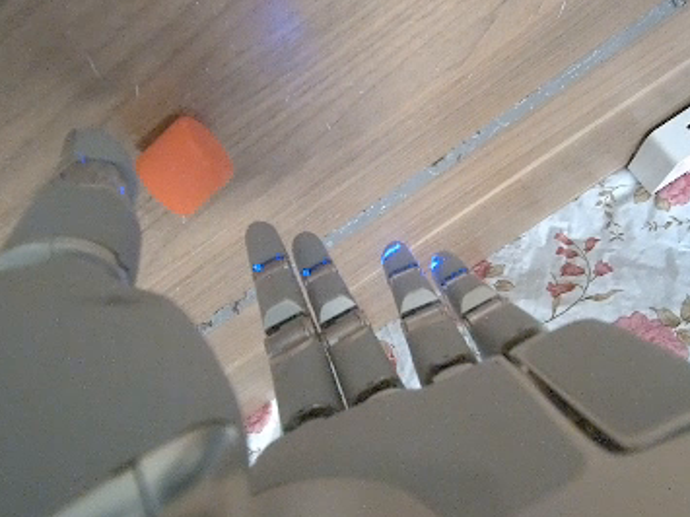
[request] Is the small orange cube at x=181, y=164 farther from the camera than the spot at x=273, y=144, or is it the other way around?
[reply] The spot at x=273, y=144.
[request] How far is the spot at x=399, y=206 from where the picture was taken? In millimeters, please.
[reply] 317 mm.
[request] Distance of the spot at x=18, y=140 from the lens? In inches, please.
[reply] 6.1 in.
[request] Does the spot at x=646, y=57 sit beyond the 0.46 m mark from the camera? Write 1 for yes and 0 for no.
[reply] 0
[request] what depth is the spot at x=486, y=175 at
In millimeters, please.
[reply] 348 mm.
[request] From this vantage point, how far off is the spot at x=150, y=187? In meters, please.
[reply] 0.167 m.
